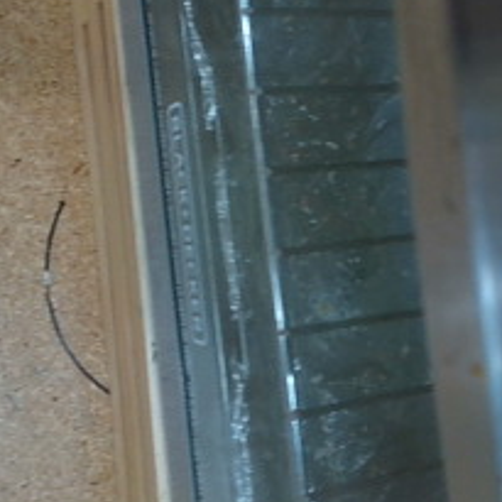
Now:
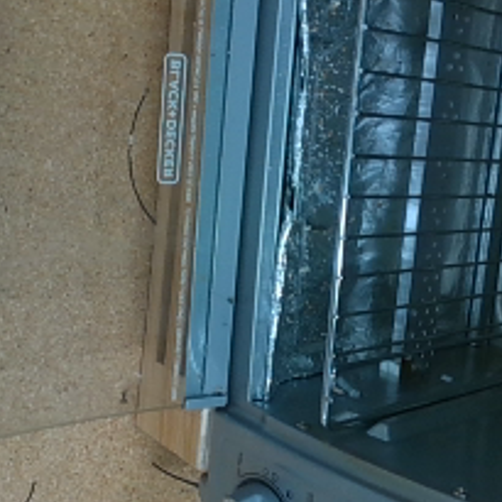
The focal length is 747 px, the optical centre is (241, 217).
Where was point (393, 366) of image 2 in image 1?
out of view
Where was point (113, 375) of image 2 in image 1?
out of view
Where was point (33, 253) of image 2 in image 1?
out of view
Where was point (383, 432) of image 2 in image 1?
out of view
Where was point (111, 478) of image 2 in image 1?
out of view
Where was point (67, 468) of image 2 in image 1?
out of view
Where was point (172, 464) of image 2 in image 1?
out of view
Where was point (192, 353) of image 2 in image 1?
out of view
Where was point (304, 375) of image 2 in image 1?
out of view
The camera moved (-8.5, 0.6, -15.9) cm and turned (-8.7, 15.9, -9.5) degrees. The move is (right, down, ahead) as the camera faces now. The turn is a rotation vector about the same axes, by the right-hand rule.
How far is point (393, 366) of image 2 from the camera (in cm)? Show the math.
Match in image 1: out of view, so can't triangulate
Estimated depth ≈ 42.9 cm
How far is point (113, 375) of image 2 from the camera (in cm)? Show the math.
Match in image 1: out of view, so can't triangulate
Estimated depth ≈ 42.6 cm
